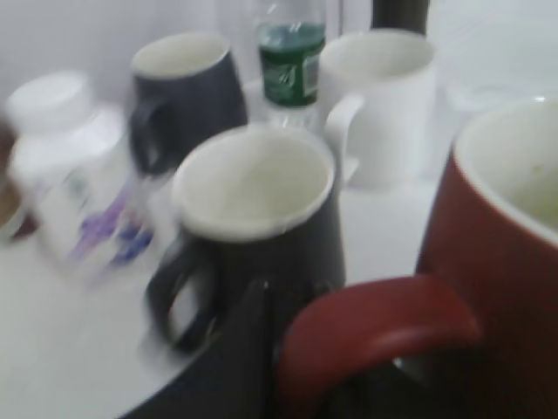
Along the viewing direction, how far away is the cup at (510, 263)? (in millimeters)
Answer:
The distance between the lens and the cup at (510, 263) is 64 mm.
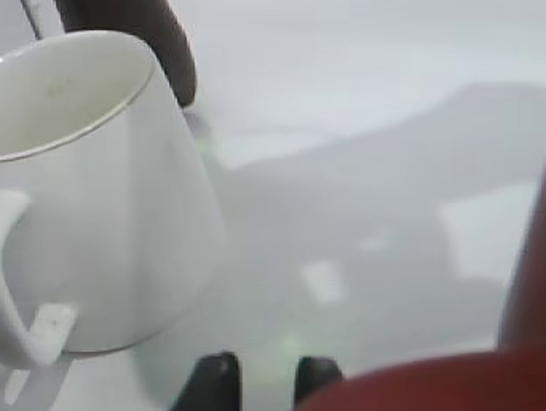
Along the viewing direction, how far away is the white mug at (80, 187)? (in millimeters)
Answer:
The distance between the lens and the white mug at (80, 187) is 234 mm.
